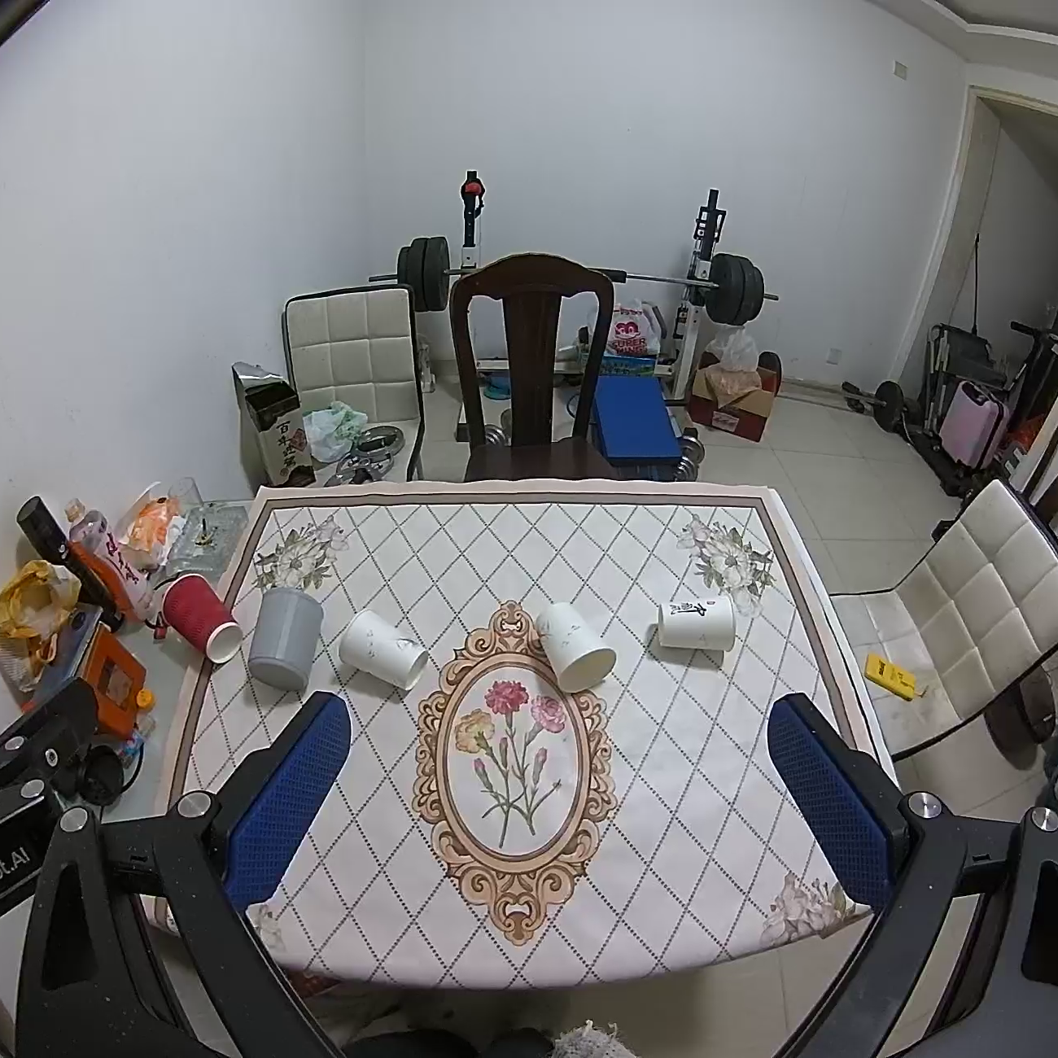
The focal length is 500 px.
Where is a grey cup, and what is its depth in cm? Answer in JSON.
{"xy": [284, 644], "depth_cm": 50.4}
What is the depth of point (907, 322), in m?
2.25
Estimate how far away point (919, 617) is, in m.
0.99
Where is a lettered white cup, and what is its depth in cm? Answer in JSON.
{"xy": [578, 655], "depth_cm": 52.9}
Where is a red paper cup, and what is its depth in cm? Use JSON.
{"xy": [194, 611], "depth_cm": 52.0}
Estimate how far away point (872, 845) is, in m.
0.06
